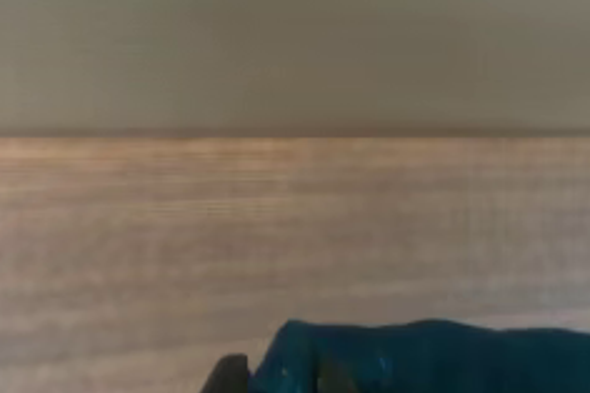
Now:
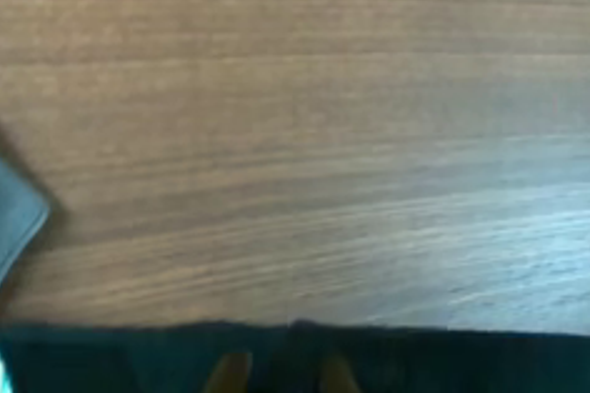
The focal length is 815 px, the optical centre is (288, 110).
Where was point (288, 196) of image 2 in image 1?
out of view
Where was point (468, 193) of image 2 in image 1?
out of view
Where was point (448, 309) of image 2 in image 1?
out of view
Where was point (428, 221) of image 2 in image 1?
out of view
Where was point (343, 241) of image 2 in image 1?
out of view
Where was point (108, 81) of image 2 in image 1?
out of view
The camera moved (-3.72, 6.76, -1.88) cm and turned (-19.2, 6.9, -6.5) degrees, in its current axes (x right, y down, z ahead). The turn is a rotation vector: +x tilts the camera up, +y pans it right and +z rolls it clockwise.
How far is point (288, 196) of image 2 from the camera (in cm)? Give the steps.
Match in image 1: out of view, so can't triangulate
Depth by eye ≈ 32.2 cm
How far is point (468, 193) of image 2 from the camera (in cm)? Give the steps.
Match in image 1: out of view, so can't triangulate
Depth by eye ≈ 35.8 cm
